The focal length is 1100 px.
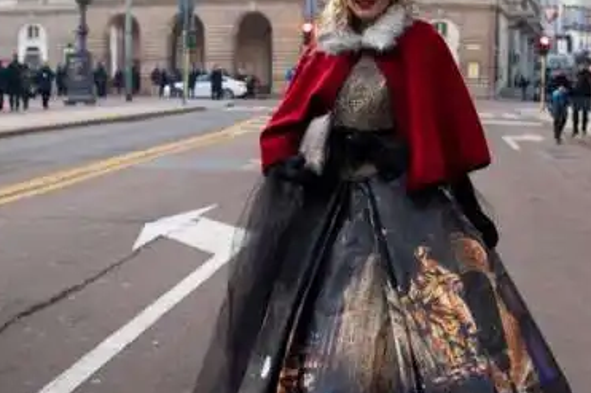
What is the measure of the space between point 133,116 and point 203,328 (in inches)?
1142

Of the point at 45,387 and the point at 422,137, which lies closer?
the point at 422,137

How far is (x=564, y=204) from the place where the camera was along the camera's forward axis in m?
13.1

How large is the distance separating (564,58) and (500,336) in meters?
75.0

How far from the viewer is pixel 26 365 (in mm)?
5652

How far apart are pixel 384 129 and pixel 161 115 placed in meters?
35.0

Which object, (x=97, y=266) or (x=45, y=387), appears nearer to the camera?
(x=45, y=387)

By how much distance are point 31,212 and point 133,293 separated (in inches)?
171

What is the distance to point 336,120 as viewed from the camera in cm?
381

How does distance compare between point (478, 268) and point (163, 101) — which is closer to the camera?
point (478, 268)

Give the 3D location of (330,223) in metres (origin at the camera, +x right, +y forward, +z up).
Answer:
(0.12, 3.74, -0.09)

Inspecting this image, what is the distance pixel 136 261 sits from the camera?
865cm

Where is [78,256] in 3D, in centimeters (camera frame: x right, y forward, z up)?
(-170, 881, -47)

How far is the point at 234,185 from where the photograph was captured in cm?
1449

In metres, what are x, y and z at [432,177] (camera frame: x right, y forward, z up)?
(0.45, 3.64, 0.06)

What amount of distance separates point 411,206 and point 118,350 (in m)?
2.74

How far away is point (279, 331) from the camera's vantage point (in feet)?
11.8

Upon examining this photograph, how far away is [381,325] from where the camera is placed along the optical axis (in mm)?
3482

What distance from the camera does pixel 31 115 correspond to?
110ft

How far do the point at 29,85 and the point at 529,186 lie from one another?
3446cm

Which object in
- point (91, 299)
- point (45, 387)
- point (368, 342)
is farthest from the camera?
point (91, 299)

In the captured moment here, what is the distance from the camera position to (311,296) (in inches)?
143

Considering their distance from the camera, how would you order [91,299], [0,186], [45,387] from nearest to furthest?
[45,387], [91,299], [0,186]
